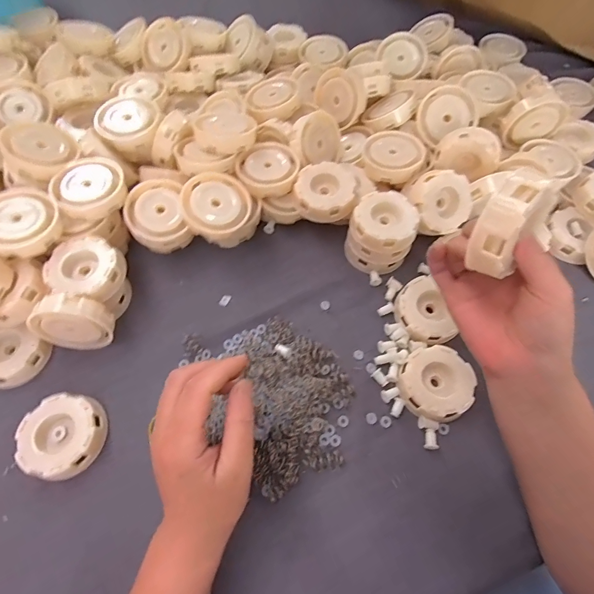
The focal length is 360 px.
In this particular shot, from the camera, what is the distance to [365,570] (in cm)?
27.3

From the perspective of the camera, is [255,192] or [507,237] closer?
[507,237]

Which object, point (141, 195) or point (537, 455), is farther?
point (141, 195)

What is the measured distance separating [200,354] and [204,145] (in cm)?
21.8

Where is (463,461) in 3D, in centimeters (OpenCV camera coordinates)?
(14.1, 14.0, 30.9)

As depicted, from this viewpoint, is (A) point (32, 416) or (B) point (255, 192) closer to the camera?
(A) point (32, 416)

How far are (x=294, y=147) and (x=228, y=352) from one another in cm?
23.2

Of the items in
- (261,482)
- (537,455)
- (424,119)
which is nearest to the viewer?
(537,455)

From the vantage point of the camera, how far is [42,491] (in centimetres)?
30.3

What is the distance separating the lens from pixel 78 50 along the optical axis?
477mm

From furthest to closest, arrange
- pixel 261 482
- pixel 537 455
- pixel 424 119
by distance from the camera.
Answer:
pixel 424 119 → pixel 261 482 → pixel 537 455

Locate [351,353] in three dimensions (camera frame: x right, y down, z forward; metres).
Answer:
(0.053, 0.056, 0.358)

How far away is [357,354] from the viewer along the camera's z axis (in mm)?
357

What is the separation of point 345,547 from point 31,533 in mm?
248

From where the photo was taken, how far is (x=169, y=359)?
35.4cm

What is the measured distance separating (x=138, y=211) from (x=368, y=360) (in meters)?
0.271

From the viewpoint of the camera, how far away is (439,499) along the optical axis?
299 mm

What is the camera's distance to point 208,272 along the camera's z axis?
0.404 metres

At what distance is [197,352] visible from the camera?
0.351 meters

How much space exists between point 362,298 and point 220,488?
0.763 ft

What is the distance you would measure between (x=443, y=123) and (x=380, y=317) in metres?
0.237

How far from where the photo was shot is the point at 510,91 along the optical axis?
1.486 ft

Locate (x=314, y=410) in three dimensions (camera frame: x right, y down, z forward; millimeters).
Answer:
(15, 103, 328)
